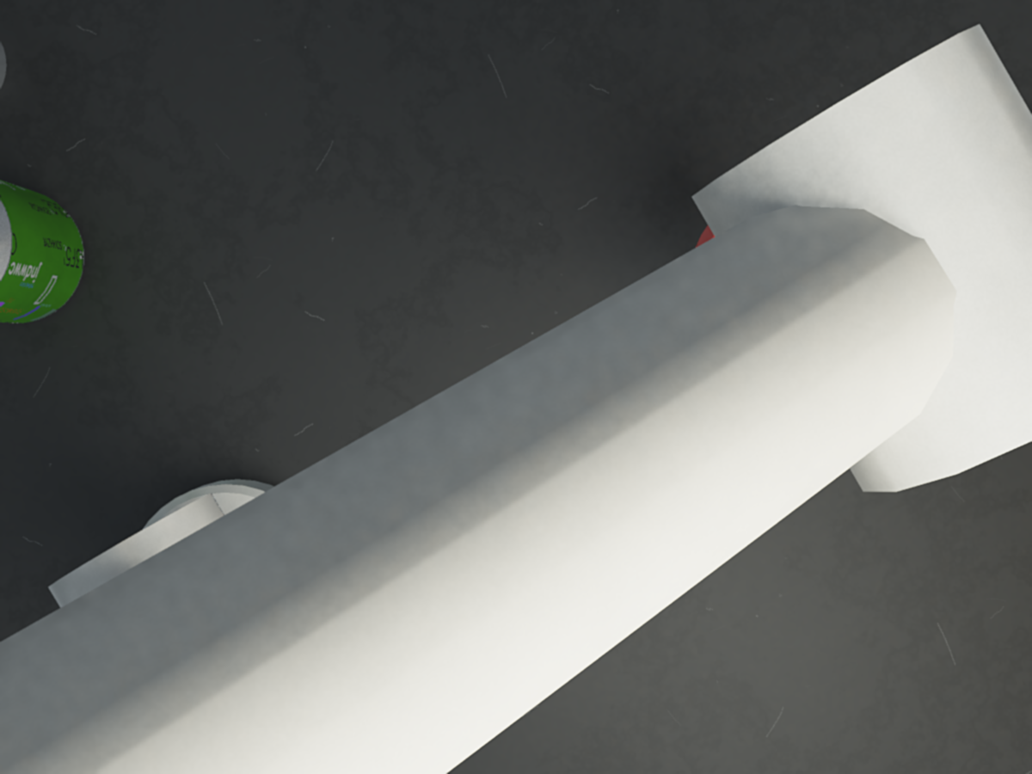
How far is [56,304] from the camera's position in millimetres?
696

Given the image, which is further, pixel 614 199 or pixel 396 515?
pixel 614 199

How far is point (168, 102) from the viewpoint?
0.709 meters

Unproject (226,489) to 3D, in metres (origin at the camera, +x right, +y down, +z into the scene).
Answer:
(-0.155, 0.055, 0.681)

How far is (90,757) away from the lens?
19.2 cm

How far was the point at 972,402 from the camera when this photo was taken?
0.299 m

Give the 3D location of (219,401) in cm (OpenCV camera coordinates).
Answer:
(-16.6, 0.8, 71.3)

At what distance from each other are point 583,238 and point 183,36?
9.81 inches

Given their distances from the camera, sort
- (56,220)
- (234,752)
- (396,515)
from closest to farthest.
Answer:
1. (234,752)
2. (396,515)
3. (56,220)

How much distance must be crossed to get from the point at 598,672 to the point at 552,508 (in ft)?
1.649

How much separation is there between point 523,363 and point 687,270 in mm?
48

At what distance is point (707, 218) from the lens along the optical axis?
1.094 ft

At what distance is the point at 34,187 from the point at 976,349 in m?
0.569

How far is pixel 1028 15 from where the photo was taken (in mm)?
708

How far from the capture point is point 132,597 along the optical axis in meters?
0.214

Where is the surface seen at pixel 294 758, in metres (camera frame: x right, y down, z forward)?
(-0.036, 0.060, 0.205)

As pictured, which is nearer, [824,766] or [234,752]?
[234,752]

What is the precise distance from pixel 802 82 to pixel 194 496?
0.403m

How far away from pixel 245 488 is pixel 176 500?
0.123 ft

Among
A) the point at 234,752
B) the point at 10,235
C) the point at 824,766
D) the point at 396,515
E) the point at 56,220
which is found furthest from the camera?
the point at 824,766

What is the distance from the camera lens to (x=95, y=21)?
70.8cm

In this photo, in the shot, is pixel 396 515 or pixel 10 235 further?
pixel 10 235

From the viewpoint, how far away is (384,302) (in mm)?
712
